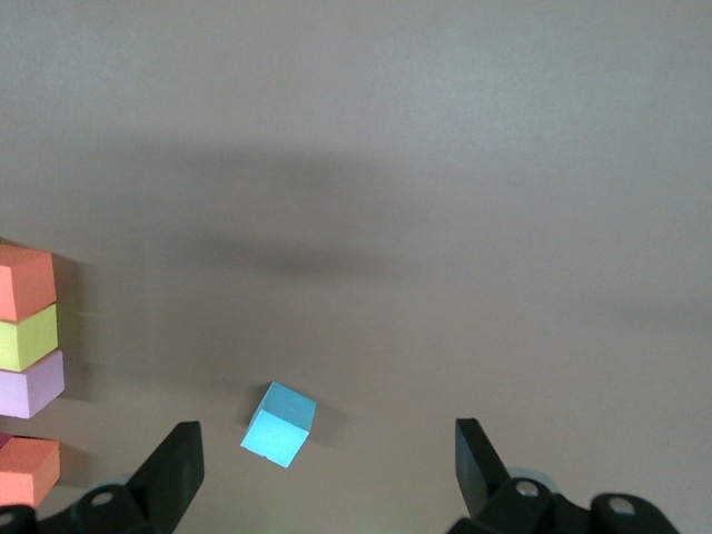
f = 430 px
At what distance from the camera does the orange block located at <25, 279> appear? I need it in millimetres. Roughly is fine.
462 mm
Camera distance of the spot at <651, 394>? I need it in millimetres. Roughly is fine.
504 mm
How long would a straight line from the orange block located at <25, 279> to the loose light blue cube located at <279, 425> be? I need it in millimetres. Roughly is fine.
319 mm
